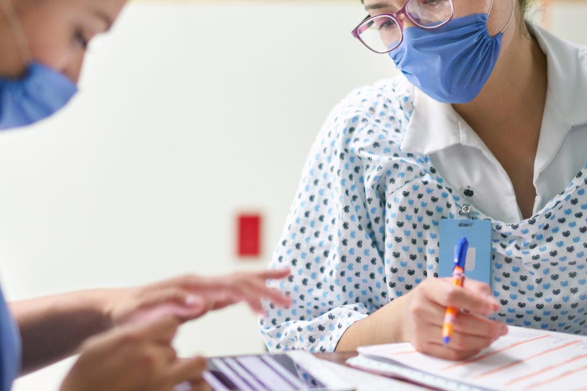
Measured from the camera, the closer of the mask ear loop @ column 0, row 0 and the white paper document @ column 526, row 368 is the mask ear loop.
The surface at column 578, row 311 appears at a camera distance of 103.6 cm.
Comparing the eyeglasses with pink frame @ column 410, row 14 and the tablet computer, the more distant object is the eyeglasses with pink frame.
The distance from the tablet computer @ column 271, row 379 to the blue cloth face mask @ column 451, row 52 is 41.3 cm.
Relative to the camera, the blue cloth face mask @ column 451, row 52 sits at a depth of 103.2 cm.
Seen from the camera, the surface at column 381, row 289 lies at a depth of 106.4 cm.
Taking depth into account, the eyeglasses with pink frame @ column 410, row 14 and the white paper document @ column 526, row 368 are 38.4 cm apart.
